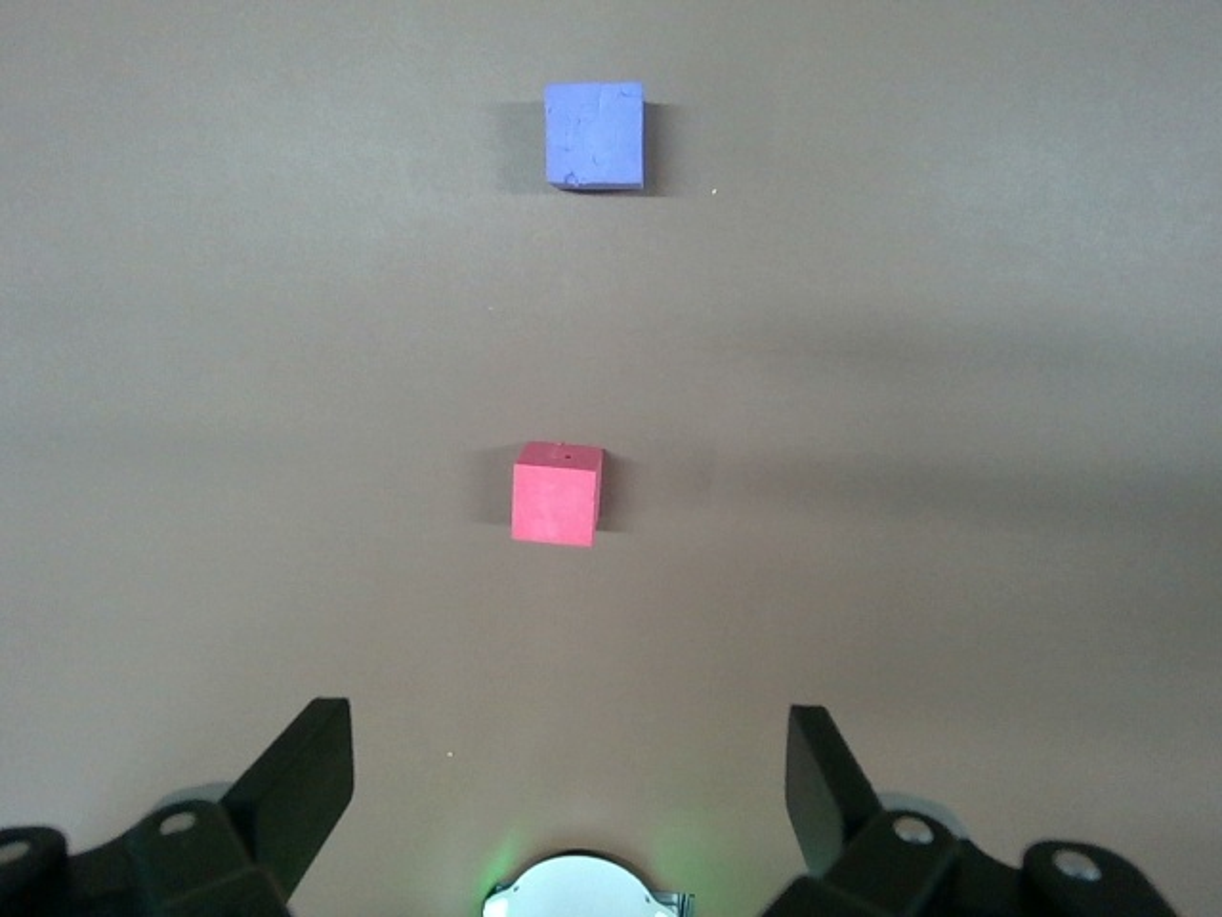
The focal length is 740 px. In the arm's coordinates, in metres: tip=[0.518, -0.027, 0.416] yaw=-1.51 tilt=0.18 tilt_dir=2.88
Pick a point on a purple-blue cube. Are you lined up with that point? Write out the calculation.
Purple-blue cube: at (596, 119)
Where the gripper would land: (633, 409)
Gap right in the picture: about -0.017 m
Gap up in the picture: about 0.196 m
Picture right, in the arm's axes = (cos(yaw), sin(yaw)) = (cos(-1.51), sin(-1.51)) = (0.061, -0.998)
Picture up, in the arm's axes = (-sin(yaw), cos(yaw)) = (0.998, 0.061)
Move = gap right * picture right + gap up * picture up = -0.017 * (0.061, -0.998) + 0.196 * (0.998, 0.061) = (0.195, 0.029) m
New position = tip + move = (0.518, -0.027) + (0.195, 0.029) = (0.713, 0.002) m
Distance to move = sqrt(0.195^2 + 0.029^2) = 0.197 m
Lined up (within 0.02 m)? 0.197 >= 0.02, so no
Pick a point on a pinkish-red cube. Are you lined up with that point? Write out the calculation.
Pinkish-red cube: at (558, 476)
Where the gripper would land: (633, 409)
Gap right in the picture: about -0.052 m
Gap up in the picture: about -0.038 m
Picture right, in the arm's axes = (cos(yaw), sin(yaw)) = (cos(-1.51), sin(-1.51)) = (0.061, -0.998)
Picture up, in the arm's axes = (-sin(yaw), cos(yaw)) = (0.998, 0.061)
Move = gap right * picture right + gap up * picture up = -0.052 * (0.061, -0.998) + (-0.038) * (0.998, 0.061) = (-0.041, 0.050) m
New position = tip + move = (0.518, -0.027) + (-0.041, 0.050) = (0.477, 0.023) m
Distance to move = sqrt((-0.041)^2 + 0.050^2) = 0.065 m
Lined up (within 0.02 m)? 0.065 >= 0.02, so no
